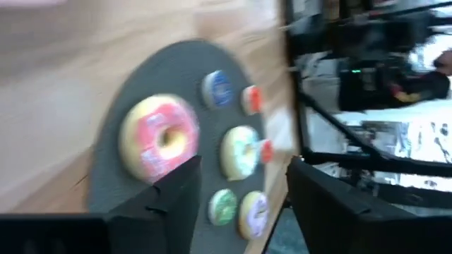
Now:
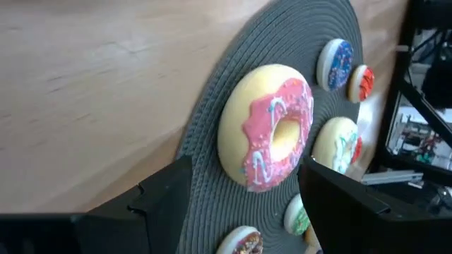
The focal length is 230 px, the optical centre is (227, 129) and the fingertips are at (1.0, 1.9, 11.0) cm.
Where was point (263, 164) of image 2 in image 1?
[153, 160]
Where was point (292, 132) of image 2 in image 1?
[180, 138]
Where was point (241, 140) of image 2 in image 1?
[133, 146]
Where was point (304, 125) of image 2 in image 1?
[187, 133]
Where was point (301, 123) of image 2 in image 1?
[185, 131]
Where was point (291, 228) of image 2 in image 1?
[215, 219]
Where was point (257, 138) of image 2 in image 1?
[143, 143]
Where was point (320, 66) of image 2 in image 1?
[203, 92]
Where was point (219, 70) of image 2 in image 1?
[114, 105]
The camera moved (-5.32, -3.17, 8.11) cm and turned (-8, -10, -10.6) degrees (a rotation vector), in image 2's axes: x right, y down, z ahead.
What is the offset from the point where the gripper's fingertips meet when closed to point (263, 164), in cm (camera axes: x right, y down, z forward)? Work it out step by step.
Same point in image 1: (153, 160)
Lens distortion: small
With the camera's turn undone = (153, 160) rotated by (8, 10, 10.6) degrees = (194, 117)
Shift in x = 194 - 263 = -69 px
Pixels from centre = 194 - 227 = -33 px
Depth = (focal length * move right - pixels from centre * move ahead) / shift = (230 * (-5.32) - (-33) * 8.11) / (-69) = (-1223.6 - (-267.63)) / (-69) = -955.97 / (-69) = 13.9 cm
Right of the camera = (x - centre x) * depth / focal length = (263 - 227) * 13.9 / 230 = 2.2 cm
Down from the camera = (y - centre y) * depth / focal length = (164 - 129) * 13.9 / 230 = 2.1 cm
From the fingertips = (right, down, depth) - fingertips = (2.2, 2.1, 13.9) - (1.0, 1.9, 11.0) = (1.2, 0.2, 2.9) cm
Between the fingers? no
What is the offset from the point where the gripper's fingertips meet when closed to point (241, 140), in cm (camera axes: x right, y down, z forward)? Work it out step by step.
Same point in image 1: (133, 146)
Lens distortion: small
With the camera's turn undone = (133, 146) rotated by (8, 10, 10.6) degrees = (178, 101)
Shift in x = 178 - 241 = -63 px
Pixels from centre = 178 - 227 = -49 px
Depth = (focal length * move right - pixels from centre * move ahead) / shift = (230 * (-5.32) - (-49) * 8.11) / (-63) = (-1223.6 - (-397.39)) / (-63) = -826.21 / (-63) = 13.1 cm
Right of the camera = (x - centre x) * depth / focal length = (241 - 227) * 13.1 / 230 = 0.8 cm
Down from the camera = (y - centre y) * depth / focal length = (140 - 129) * 13.1 / 230 = 0.6 cm
From the fingertips = (right, down, depth) - fingertips = (0.8, 0.6, 13.1) - (1.0, 1.9, 11.0) = (-0.2, -1.3, 2.1) cm
Between the fingers? no
